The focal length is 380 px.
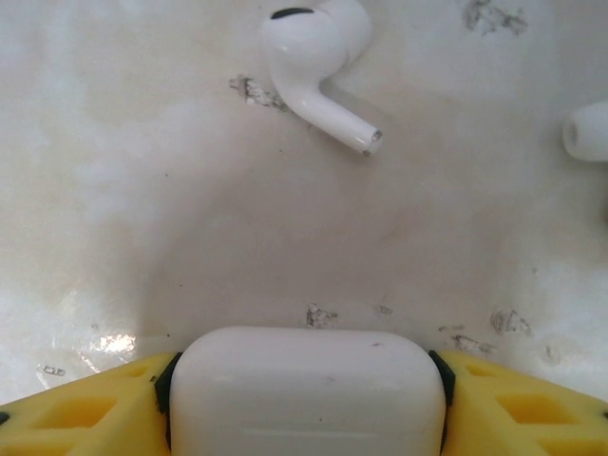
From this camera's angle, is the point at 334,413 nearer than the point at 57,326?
Yes

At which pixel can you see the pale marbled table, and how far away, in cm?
(143,210), 8.7 cm

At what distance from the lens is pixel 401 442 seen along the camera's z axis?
2.76 inches

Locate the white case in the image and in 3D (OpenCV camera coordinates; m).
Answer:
[304,356], at (0.000, 0.024, 0.073)

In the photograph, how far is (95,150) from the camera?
85mm

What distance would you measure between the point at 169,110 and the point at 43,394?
0.205ft

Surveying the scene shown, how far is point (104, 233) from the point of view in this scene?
0.288 ft

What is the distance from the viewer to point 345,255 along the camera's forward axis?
3.49 inches

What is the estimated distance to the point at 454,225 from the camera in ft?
0.288

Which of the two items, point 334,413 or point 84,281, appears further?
point 84,281

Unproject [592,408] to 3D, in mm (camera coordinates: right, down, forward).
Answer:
(50, 30, 64)

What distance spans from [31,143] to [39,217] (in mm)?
17

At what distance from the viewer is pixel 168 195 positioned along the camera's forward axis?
0.284 feet

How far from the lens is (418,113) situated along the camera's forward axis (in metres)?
0.084

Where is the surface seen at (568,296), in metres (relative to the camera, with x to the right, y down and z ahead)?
(0.065, 0.016, 0.090)

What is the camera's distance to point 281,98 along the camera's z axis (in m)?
0.083

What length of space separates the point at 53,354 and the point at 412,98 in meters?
0.106

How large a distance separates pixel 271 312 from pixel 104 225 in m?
0.044

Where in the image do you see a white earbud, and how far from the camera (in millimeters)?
(318, 57), 71 millimeters
